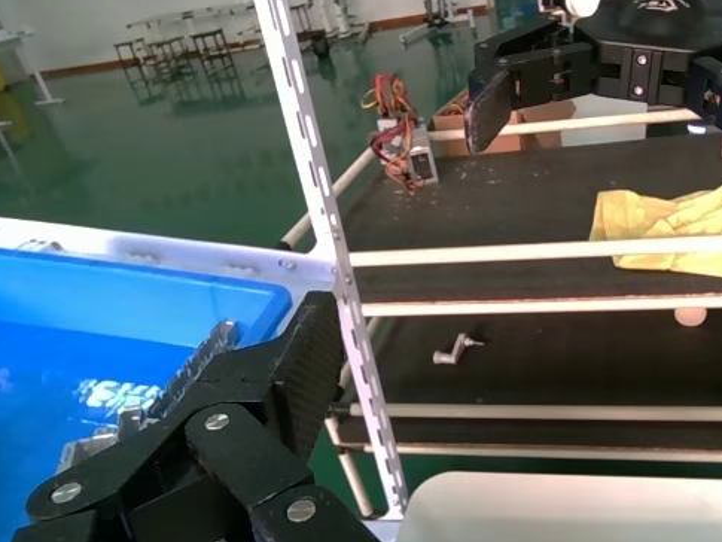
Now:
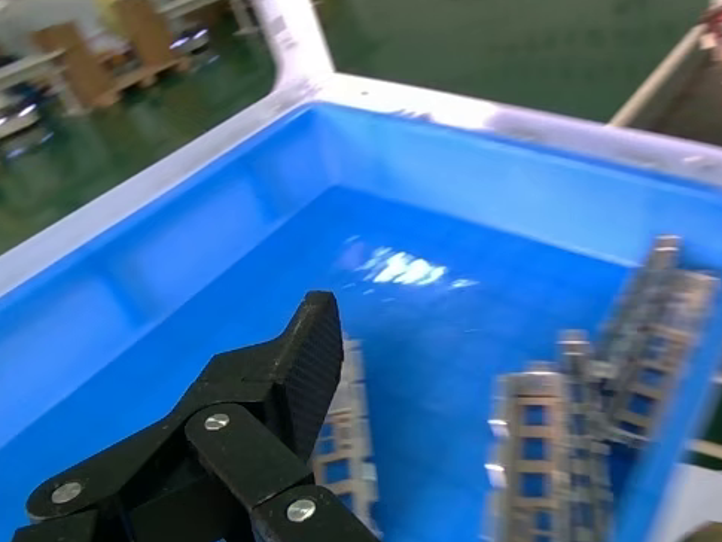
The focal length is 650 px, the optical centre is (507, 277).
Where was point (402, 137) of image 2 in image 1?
[7, 268]
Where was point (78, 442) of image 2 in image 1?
out of view
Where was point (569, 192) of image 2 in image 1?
[148, 300]
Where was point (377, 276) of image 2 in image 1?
out of view
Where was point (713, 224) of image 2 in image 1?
[251, 311]
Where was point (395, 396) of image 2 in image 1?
out of view
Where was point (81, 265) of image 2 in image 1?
out of view
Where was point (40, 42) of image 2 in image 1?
out of view
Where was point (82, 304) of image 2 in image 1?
out of view
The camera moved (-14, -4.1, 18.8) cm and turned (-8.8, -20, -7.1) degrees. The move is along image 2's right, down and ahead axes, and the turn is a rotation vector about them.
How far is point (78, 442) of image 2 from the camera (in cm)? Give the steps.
Match in image 1: out of view, so can't triangulate
Depth by eye ≈ 35.5 cm
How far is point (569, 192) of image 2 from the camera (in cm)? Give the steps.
Match in image 1: (148, 300)
Lens distortion: small
Without the rotation = (148, 300) rotated by (8.8, 20, 7.1) degrees = (409, 175)
Parallax in x = 409 - 569 = -160 px
Pixels from centre = 409 - 507 = -98 px
Depth = (focal length * move right - pixels from centre * move ahead) / parallax = (650 * (-14) - (-98) * 18.8) / (-160) = (-9100 - (-1842.4)) / (-160) = -7257.6 / (-160) = 45.4 cm
